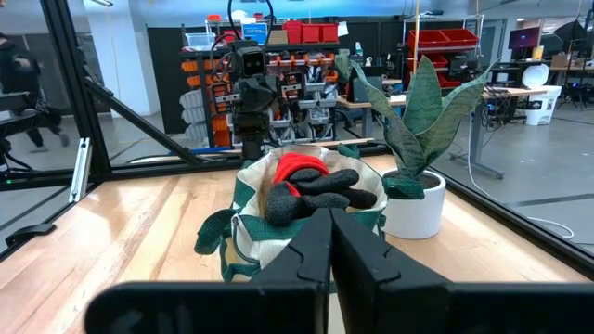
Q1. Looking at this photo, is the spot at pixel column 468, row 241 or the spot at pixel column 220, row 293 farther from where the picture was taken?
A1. The spot at pixel column 468, row 241, it's more distant.

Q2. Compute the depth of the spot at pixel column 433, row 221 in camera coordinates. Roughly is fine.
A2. About 42 cm from the camera.

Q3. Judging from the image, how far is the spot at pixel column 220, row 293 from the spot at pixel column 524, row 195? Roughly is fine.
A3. Straight line: 295 cm.

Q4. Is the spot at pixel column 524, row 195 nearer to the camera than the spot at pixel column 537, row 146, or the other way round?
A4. Closer: the spot at pixel column 524, row 195

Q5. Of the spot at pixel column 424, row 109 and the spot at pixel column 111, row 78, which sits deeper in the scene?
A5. The spot at pixel column 111, row 78 is farther.

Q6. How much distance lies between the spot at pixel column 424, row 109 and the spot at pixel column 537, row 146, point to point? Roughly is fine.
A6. It comes to 411 cm.

